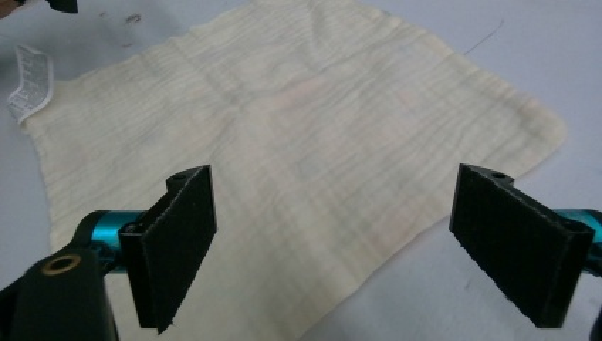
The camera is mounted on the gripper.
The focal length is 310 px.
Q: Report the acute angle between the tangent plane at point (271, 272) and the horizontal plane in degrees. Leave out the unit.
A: 0
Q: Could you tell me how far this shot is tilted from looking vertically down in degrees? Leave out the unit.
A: 36
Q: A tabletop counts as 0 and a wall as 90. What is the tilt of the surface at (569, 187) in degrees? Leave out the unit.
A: 0
